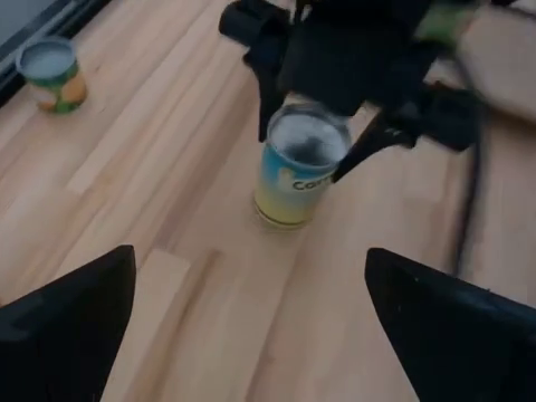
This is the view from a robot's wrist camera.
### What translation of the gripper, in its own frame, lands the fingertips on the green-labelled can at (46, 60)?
215mm left, 69mm up and 342mm forward

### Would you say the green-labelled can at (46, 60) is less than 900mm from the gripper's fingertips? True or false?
true

